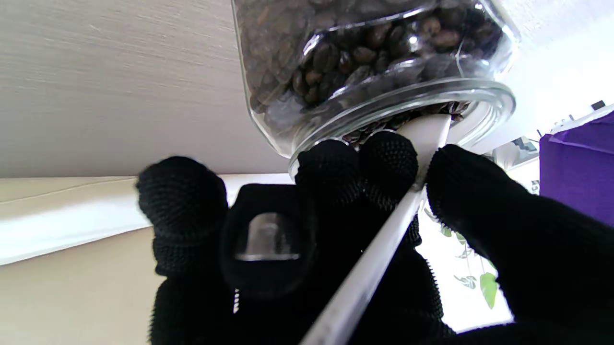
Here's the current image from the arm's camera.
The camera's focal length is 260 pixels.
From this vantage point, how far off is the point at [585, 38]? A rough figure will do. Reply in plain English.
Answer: Looking through the camera, the point at [585, 38] is about 319 millimetres away.
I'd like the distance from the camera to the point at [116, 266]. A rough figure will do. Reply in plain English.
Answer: From where the picture was taken, the point at [116, 266] is about 320 millimetres away.
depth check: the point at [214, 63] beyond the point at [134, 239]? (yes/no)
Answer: No
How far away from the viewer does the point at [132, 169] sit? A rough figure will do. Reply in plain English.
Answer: The range from the camera to the point at [132, 169] is 343 millimetres.
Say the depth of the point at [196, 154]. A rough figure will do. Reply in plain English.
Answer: The point at [196, 154] is at a depth of 349 millimetres.
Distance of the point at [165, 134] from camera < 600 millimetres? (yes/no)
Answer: Yes
